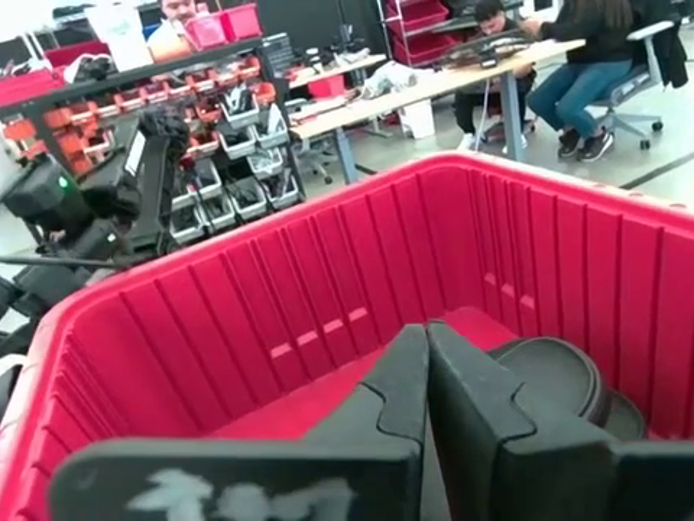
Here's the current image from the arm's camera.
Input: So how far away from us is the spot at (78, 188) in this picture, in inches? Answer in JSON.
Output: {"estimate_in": 21.9}
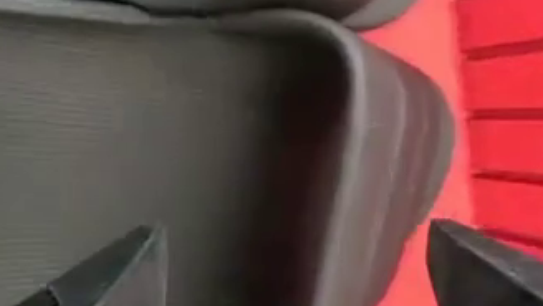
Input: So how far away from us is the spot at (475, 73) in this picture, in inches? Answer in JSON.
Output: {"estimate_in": 11.3}
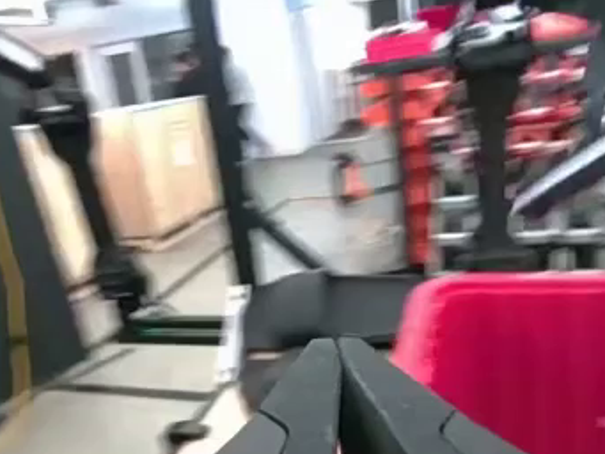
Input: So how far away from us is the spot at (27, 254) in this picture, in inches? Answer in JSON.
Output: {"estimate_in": 99.2}
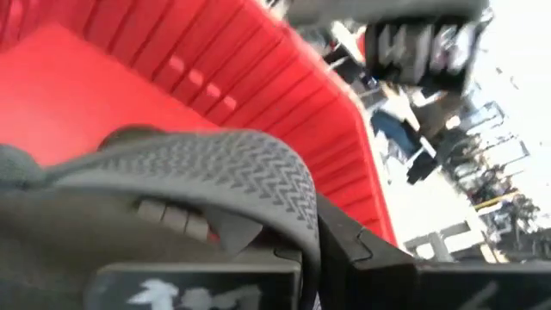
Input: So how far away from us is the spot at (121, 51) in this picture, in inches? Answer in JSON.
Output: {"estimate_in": 15.0}
